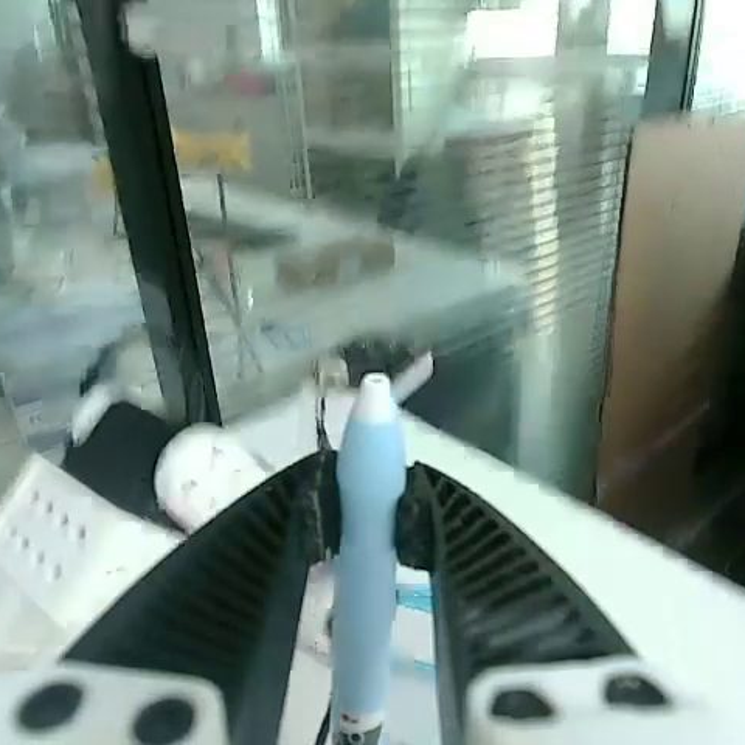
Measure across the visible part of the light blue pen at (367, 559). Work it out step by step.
Actual span ≈ 1.1 cm
Opposite edges: (337, 558), (395, 560)
Span in the image = √((395 - 337)² + (560 - 558)²) = 58 px
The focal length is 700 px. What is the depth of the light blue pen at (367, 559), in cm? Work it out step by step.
Depth = focal length × actual span / span in the image = 700 × 1.1 / 58 = 13.3 cm
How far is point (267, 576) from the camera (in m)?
0.099
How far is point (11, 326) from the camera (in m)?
0.687
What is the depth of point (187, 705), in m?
0.073
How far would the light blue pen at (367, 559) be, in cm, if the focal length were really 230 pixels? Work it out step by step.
Depth = focal length × actual span / span in the image = 230 × 1.1 / 58 = 4.4 cm
